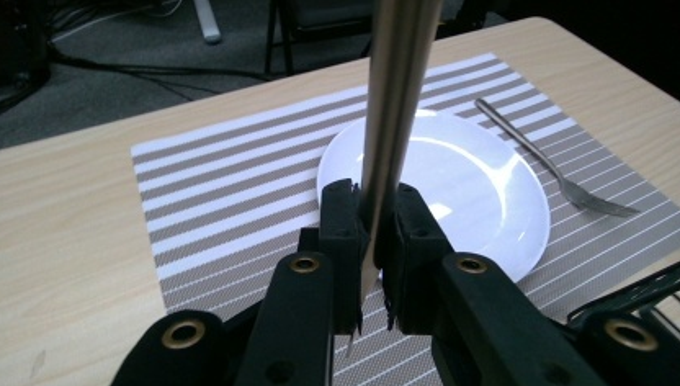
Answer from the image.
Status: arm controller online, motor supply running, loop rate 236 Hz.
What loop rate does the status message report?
The reported loop rate is 236 Hz.
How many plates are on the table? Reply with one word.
One
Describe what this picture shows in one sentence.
A black gripper holds a shiny metal object above a light wooden table set with a striped placemat, a white plate and a fork.
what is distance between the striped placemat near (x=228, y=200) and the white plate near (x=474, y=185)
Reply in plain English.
Going straight from the striped placemat near (x=228, y=200) to the white plate near (x=474, y=185) covers 0.225 metres.
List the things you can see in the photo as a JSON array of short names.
["robot gripper", "metal object held in the gripper", "white plate", "fork", "striped placemat", "wooden table", "black cables", "grey floor"]
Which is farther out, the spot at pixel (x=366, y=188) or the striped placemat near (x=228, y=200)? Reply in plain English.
Of the spot at pixel (x=366, y=188) and the striped placemat near (x=228, y=200), the more remote from the camera is the striped placemat near (x=228, y=200).
